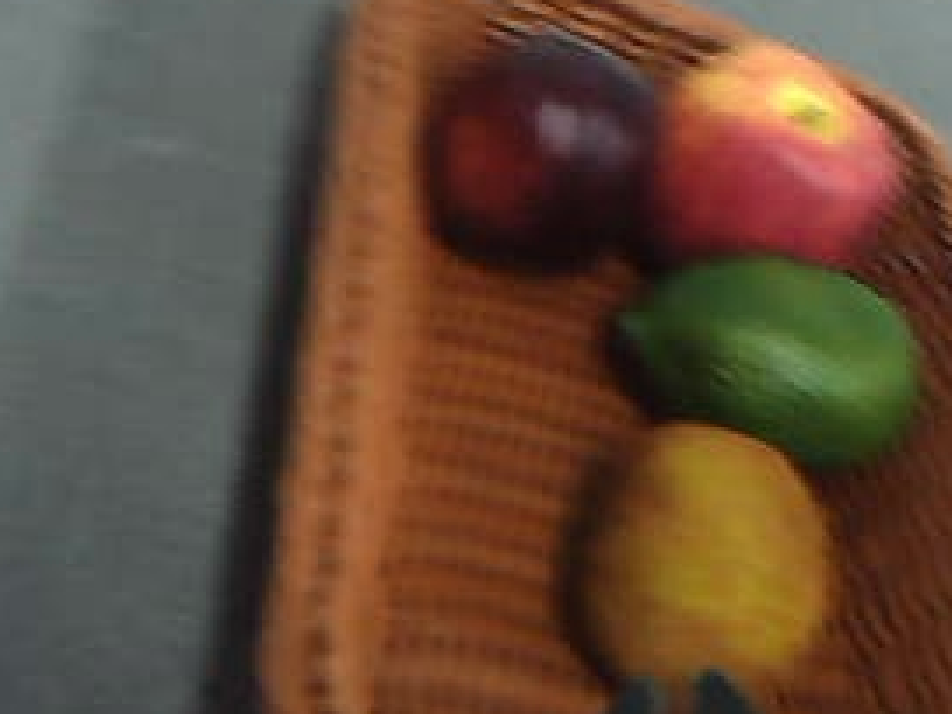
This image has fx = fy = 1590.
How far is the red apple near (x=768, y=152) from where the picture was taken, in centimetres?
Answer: 42.7cm
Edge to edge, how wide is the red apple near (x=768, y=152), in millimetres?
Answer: 71mm
